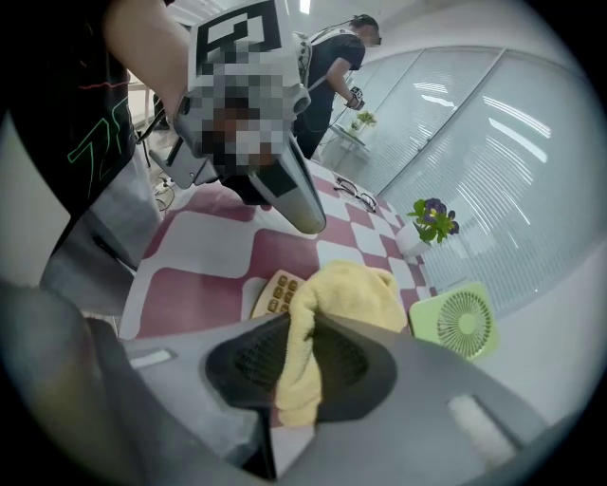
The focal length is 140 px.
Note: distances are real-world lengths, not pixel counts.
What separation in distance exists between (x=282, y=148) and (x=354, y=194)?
1.069 ft

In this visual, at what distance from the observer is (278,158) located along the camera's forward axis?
83 millimetres

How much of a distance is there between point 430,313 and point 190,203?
38.6 cm

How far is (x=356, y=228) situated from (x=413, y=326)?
207 mm

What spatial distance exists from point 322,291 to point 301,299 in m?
0.02

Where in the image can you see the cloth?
(302,365)

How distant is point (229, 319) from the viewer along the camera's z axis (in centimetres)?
10.2

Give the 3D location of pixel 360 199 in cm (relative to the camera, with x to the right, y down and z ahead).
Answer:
(15.6, -11.7, 37.2)

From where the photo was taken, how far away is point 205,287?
0.11 metres

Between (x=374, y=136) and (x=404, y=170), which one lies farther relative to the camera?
(x=374, y=136)

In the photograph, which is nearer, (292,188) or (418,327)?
(292,188)

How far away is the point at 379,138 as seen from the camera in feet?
3.95

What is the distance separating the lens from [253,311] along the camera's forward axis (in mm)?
114

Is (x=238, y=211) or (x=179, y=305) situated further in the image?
(x=238, y=211)

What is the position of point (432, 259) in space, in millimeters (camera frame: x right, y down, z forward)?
(690, 96, 619)

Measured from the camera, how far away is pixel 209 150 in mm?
75

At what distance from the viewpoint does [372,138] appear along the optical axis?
4.325 ft

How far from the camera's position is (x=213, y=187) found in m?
0.17

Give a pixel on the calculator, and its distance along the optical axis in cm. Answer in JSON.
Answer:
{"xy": [278, 292], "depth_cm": 12.1}
